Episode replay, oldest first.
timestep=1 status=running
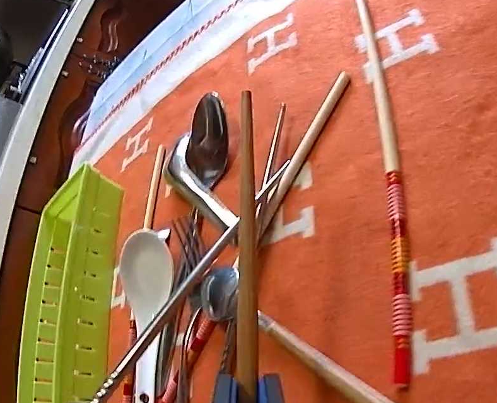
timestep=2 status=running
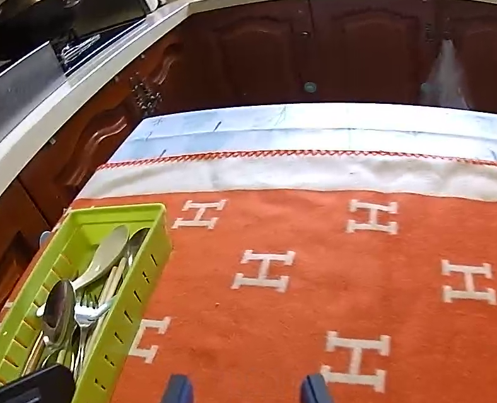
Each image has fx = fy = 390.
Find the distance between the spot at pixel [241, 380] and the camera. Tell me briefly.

Estimated at 24.8 centimetres.

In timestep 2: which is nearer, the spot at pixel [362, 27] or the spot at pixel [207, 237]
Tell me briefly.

The spot at pixel [207, 237], it seems.

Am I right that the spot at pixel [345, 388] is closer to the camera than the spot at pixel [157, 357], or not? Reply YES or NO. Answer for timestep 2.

YES

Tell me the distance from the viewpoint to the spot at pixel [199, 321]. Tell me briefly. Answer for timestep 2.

Roughly 29.5 centimetres.

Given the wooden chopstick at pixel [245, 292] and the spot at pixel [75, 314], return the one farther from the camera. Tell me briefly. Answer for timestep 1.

The farther one is the spot at pixel [75, 314].

